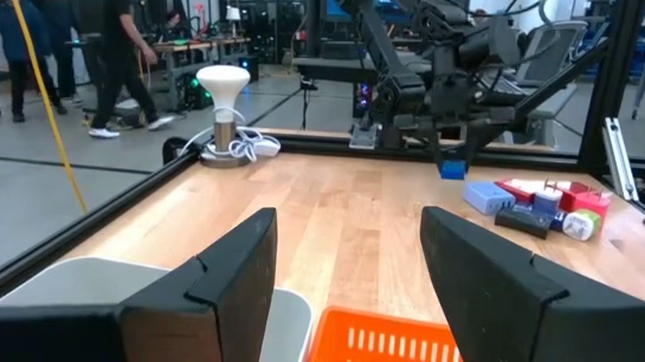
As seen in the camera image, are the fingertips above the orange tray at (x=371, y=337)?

yes

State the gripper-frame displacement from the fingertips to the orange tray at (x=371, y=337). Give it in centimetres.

2.9 cm right, then 14.7 cm down, then 10.1 cm forward

